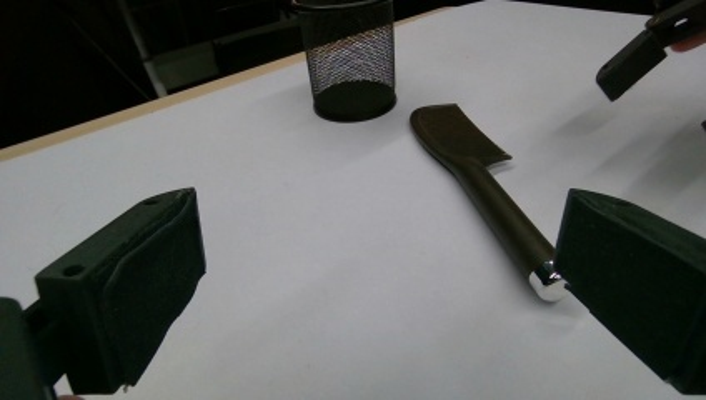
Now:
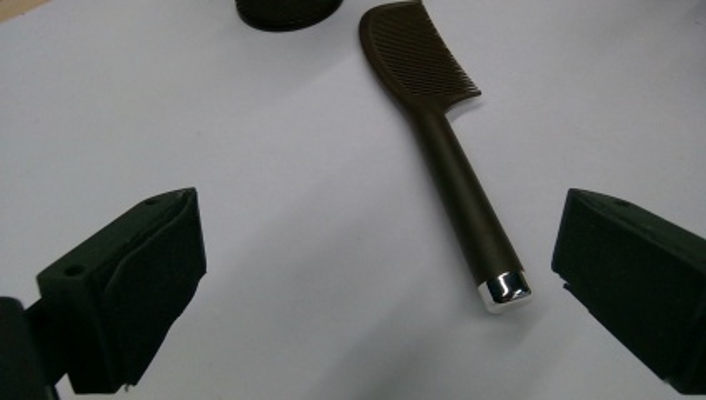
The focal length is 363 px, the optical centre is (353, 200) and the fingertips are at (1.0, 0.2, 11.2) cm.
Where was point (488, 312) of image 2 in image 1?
[540, 299]
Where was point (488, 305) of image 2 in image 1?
[539, 290]
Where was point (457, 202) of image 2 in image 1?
[502, 218]
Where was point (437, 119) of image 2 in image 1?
[479, 169]
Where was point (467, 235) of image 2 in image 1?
[513, 239]
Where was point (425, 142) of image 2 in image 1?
[471, 184]
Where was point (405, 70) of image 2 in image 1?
[449, 142]
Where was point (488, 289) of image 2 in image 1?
[536, 275]
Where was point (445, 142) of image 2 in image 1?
[487, 182]
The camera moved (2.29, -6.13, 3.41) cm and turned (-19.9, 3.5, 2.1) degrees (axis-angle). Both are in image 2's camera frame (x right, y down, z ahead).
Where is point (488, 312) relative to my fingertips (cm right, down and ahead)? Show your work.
Match in image 1: (540, 299)
Lens distortion: small
Corrected for the turn = (540, 299) rotated by (19.9, -3.5, -2.1) degrees = (509, 163)
Shift in y = 163 − 312 = -149 px
Pixels from centre = 163 − 200 = -37 px
Depth = (focal length × move down − pixels from centre × move ahead) / shift = (363 × (-6.13) − (-37) × 3.41) / (-149) = (-2225.19 − (-126.17)) / (-149) = -2099.02 / (-149) = 14.1 cm
Right of the camera = (x − centre x) × depth / focal length = (488 − 353) × 14.1 / 363 = 5.2 cm
Down from the camera = (y − centre y) × depth / focal length = (312 − 200) × 14.1 / 363 = 4.4 cm
Offset = (right, down, depth) − fingertips = (5.2, 4.4, 14.1) − (1.0, 0.2, 11.2) = (4.2, 4.2, 2.9) cm
If I closed now, would that point be between the fingertips? no
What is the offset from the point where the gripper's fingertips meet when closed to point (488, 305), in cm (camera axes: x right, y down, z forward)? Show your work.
Match in image 1: (539, 290)
Lens distortion: small
Corrected for the turn = (539, 290) rotated by (19.9, -3.5, -2.1) degrees = (509, 155)
Shift in y = 155 − 305 = -150 px
Pixels from centre = 155 − 200 = -45 px
Depth = (focal length × move down − pixels from centre × move ahead) / shift = (363 × (-6.13) − (-45) × 3.41) / (-150) = (-2225.19 − (-153.45)) / (-150) = -2071.74 / (-150) = 13.8 cm
Right of the camera = (x − centre x) × depth / focal length = (488 − 353) × 13.8 / 363 = 5.1 cm
Down from the camera = (y − centre y) × depth / focal length = (305 − 200) × 13.8 / 363 = 4.0 cm
Offset = (right, down, depth) − fingertips = (5.1, 4.0, 13.8) − (1.0, 0.2, 11.2) = (4.1, 3.8, 2.6) cm
If I closed now, would that point be between the fingertips? no
